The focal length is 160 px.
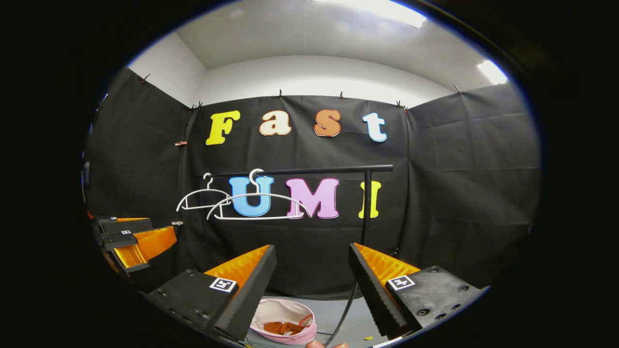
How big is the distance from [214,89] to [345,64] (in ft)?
5.65

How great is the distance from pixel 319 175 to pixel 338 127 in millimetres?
466

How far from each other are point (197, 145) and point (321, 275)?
155.2cm

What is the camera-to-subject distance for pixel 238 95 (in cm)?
117.0

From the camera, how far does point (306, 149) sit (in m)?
1.11

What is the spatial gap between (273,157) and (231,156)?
322 mm

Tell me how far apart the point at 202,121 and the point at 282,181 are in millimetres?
949

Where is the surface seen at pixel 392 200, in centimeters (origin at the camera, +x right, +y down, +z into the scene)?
(62.3, 19.8, 104.7)

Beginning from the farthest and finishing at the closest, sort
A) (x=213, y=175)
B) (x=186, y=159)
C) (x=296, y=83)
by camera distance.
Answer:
(x=296, y=83)
(x=186, y=159)
(x=213, y=175)

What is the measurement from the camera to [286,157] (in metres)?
1.09

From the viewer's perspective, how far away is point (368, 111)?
1.17 m

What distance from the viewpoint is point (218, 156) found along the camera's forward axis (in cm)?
102.5

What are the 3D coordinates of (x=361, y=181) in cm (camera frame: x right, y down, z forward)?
(36.4, 2.6, 107.3)

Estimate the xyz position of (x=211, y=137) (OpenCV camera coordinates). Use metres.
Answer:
(-0.797, -0.363, 1.018)

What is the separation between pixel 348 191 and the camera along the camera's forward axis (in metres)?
1.06

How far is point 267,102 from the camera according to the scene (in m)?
1.13

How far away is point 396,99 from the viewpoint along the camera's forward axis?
4.094 feet

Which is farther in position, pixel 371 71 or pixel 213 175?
pixel 371 71

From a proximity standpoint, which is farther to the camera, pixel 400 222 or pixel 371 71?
pixel 371 71

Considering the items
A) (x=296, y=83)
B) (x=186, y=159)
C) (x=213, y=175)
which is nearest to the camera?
(x=213, y=175)

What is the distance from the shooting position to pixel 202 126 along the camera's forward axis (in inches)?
39.98

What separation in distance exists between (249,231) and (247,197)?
0.28 m
